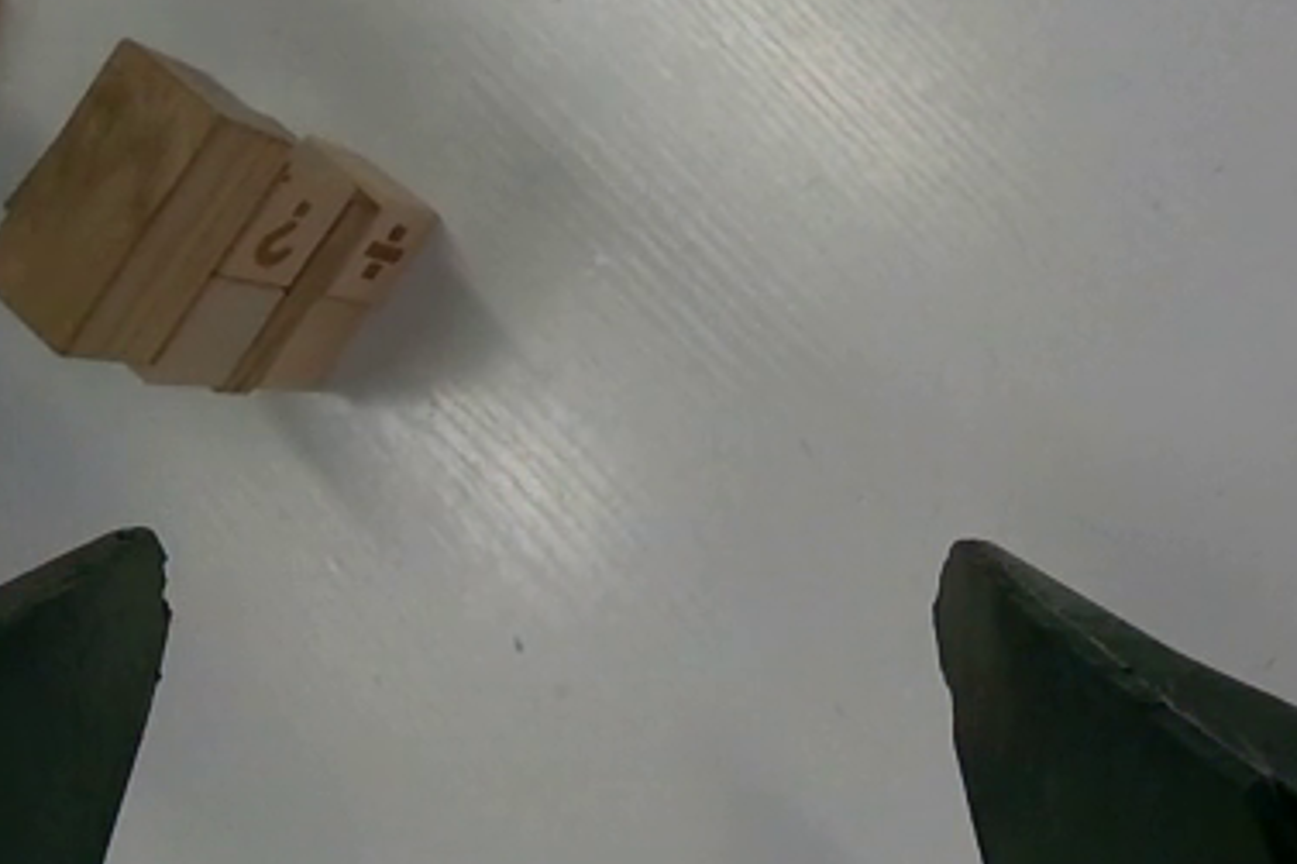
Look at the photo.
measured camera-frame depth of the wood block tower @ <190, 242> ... 10.9 inches.
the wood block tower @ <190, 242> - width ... 2.4 inches.
